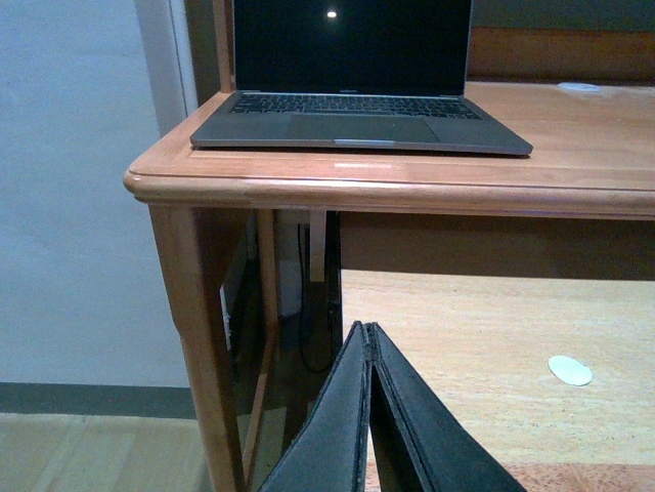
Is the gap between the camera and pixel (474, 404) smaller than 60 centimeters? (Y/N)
Y
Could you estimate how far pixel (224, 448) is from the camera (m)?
Around 0.520 meters.
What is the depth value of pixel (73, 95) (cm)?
It's roughly 55.6 centimeters from the lens.
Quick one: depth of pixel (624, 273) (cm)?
Its depth is about 35.3 centimeters.
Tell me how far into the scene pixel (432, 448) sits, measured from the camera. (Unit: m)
It's roughly 0.063 meters from the lens.
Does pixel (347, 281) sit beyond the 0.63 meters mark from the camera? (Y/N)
N
